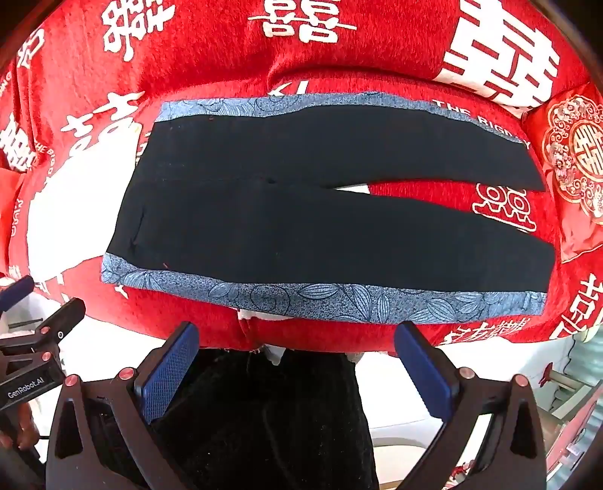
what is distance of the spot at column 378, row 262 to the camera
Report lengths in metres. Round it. 0.28 m.
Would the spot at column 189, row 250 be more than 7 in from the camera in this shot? Yes.
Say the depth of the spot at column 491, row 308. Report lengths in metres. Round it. 0.27 m.
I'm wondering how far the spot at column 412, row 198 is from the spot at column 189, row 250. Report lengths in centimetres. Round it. 32 cm.
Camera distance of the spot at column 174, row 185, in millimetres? 321 mm.
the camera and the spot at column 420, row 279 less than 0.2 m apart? No.
